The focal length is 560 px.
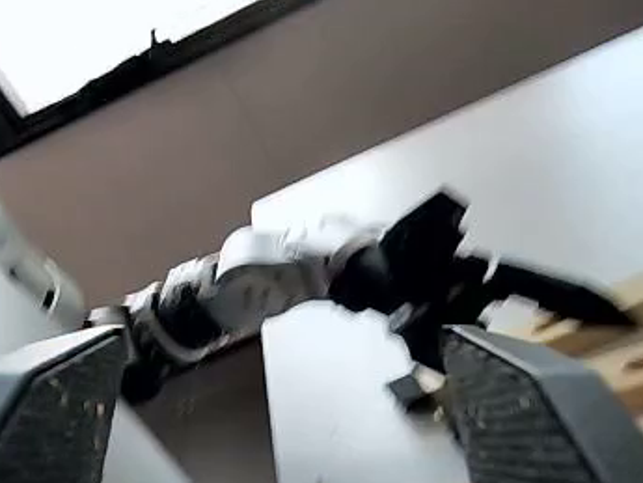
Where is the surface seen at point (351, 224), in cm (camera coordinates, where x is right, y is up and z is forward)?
(2.1, 1.1, 41.6)

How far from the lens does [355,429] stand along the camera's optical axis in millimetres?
402

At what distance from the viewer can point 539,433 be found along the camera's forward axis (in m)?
0.068

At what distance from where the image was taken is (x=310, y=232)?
1.386ft

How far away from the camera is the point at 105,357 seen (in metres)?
0.090

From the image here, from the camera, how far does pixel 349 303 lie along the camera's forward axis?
402 mm

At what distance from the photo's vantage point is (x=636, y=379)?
12.08 inches

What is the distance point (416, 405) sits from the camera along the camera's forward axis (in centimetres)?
39.5

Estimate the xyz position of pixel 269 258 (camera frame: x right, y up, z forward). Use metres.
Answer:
(-0.038, -0.012, 0.407)

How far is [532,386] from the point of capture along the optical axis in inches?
2.78

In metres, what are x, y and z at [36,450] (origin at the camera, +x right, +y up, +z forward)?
(-0.035, -0.026, 0.066)

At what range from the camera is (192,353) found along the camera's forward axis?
1.399 feet
